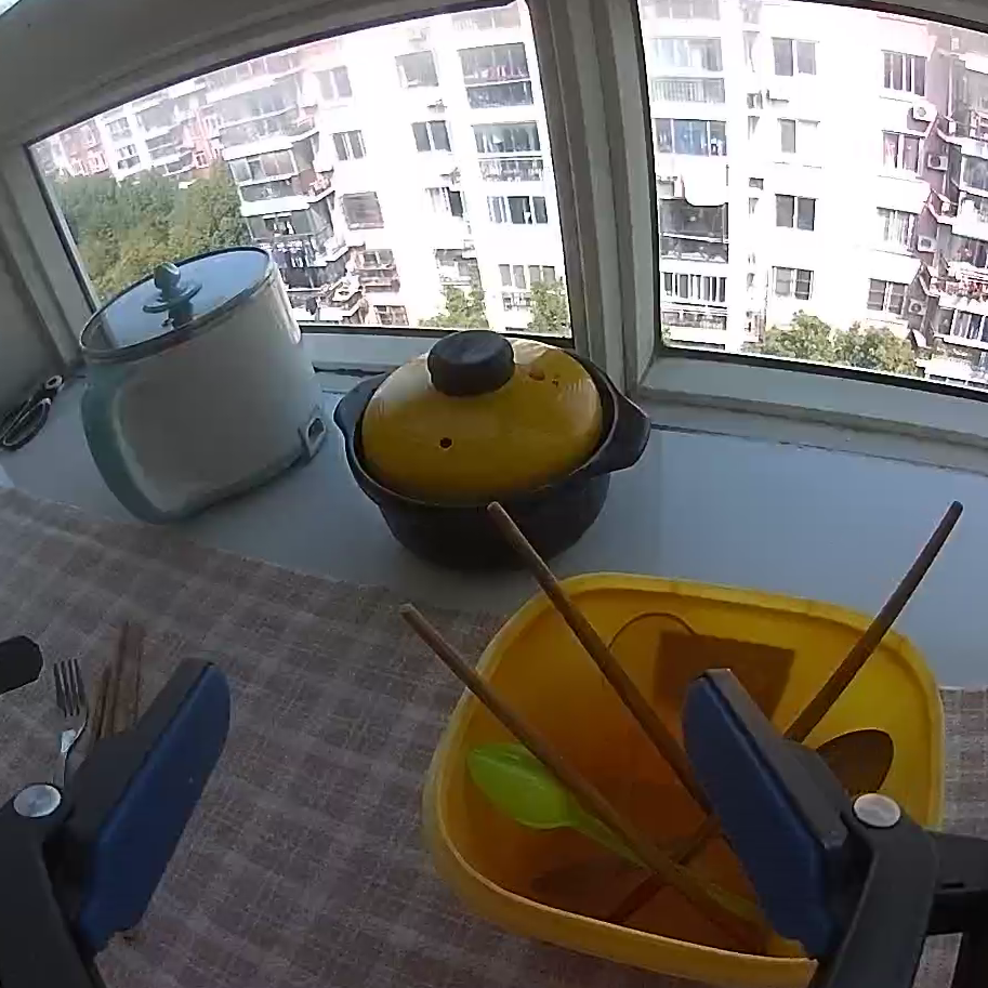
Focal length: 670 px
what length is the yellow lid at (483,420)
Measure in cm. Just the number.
14.2
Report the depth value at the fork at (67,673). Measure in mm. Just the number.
396
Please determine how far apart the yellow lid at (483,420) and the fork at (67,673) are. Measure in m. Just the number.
0.331
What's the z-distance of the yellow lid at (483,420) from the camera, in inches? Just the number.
14.2
